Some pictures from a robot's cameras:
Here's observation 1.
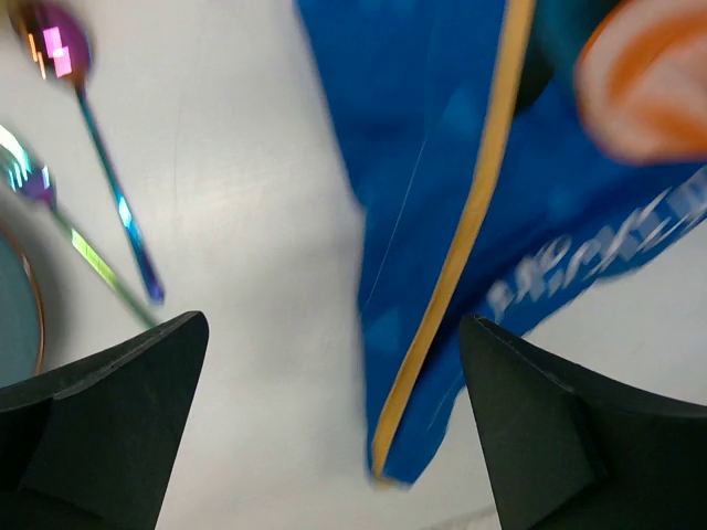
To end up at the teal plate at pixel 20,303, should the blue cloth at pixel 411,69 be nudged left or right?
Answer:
left
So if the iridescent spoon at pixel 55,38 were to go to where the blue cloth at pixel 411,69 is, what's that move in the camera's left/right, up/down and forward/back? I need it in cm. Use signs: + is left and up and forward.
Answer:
(-22.1, -0.9, 2.3)
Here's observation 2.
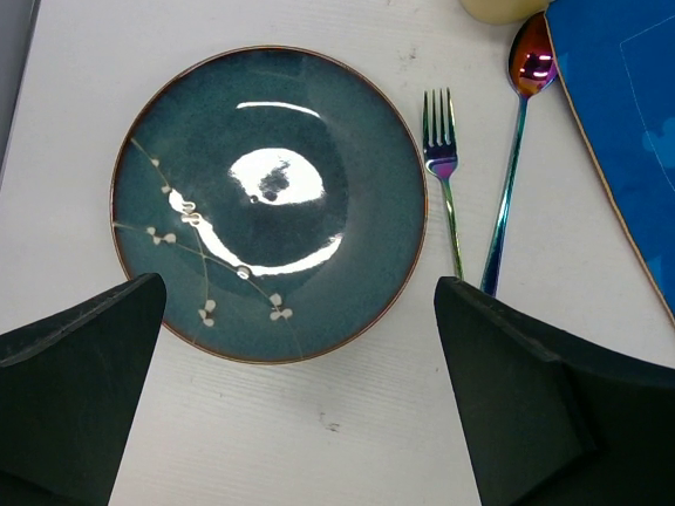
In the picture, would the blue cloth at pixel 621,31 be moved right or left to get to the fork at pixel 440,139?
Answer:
left
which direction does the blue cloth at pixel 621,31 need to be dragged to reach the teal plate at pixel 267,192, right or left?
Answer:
left
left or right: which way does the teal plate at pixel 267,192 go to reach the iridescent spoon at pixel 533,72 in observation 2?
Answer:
right
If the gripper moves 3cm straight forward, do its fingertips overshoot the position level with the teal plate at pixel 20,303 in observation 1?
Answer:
no
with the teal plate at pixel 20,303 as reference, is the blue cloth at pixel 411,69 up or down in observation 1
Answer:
up
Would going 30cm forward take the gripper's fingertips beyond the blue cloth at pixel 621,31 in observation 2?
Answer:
yes
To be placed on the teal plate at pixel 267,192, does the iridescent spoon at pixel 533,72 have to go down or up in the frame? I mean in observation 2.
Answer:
down
